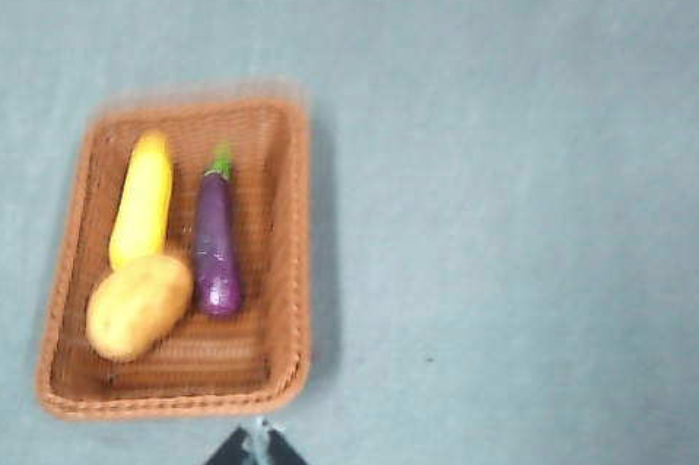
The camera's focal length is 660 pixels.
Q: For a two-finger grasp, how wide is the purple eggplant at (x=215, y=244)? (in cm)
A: roughly 3.0 cm
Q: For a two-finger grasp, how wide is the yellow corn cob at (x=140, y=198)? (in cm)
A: roughly 4.0 cm
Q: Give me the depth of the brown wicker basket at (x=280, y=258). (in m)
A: About 0.504 m from the camera.
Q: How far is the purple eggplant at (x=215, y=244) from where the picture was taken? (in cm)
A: 50.6 cm.
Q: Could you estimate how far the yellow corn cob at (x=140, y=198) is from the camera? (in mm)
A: That's 538 mm.
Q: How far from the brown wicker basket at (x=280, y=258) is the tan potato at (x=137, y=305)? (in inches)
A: Close to 4.5 in.
